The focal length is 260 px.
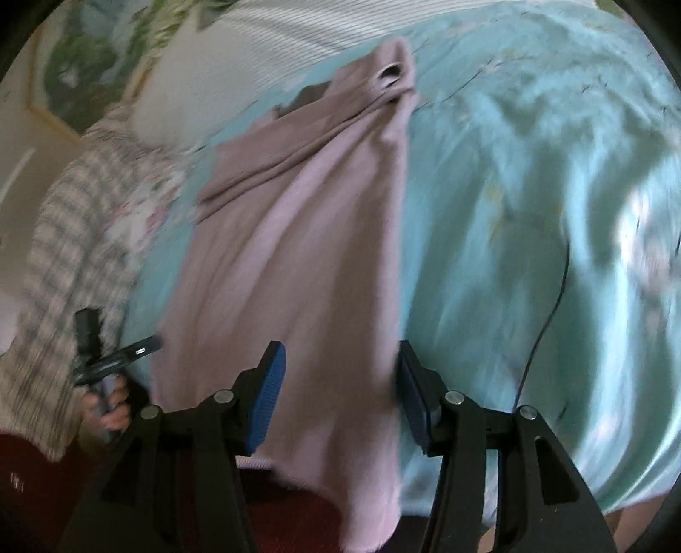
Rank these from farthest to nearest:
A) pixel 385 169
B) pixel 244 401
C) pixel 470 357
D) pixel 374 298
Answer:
pixel 385 169, pixel 374 298, pixel 470 357, pixel 244 401

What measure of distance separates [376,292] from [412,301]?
18 millimetres

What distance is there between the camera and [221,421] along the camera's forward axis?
6.4cm

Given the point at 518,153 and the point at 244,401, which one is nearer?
the point at 244,401

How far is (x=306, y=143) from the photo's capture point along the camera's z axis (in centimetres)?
29.8

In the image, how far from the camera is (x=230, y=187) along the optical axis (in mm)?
362

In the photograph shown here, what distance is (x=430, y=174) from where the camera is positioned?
148 millimetres

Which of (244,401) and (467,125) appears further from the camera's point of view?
(467,125)

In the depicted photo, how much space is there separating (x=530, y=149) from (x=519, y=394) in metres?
0.131

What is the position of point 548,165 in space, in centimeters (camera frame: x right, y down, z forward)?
(11.4, -6.2, 9.7)

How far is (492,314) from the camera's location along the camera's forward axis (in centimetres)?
9.6

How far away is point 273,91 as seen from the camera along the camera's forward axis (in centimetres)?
52.3

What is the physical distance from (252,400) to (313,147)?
272 millimetres

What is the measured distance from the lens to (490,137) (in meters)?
0.129

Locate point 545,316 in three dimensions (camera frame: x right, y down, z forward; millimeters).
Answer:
(83, 14, 80)

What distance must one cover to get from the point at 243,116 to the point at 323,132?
0.513 m

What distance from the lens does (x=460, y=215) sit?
124mm
